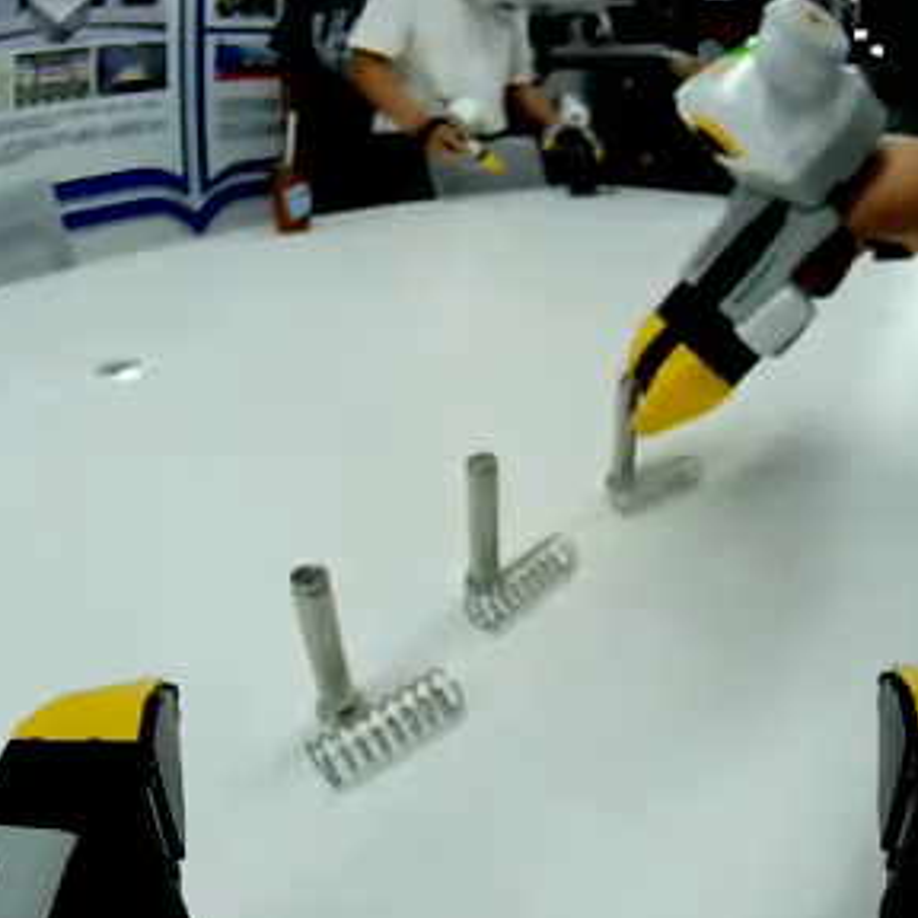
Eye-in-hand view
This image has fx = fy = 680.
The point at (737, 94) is 0.192 metres above the table.
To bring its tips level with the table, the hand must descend 0.080 metres.
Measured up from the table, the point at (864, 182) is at 0.162 metres.
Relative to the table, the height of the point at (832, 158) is 0.170 metres.
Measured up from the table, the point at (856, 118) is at 0.188 metres.
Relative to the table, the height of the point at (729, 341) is 0.088 metres.
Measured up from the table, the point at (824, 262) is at 0.127 metres.
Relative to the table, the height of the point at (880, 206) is 0.153 metres.
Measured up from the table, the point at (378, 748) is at 0.000 metres.
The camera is 0.176 metres above the table.
